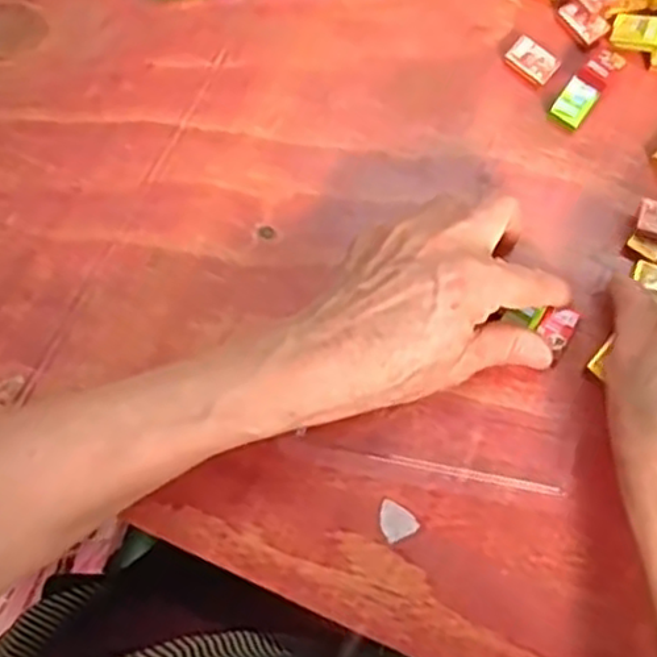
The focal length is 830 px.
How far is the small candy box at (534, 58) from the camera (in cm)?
42.9
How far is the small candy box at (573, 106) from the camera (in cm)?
42.1
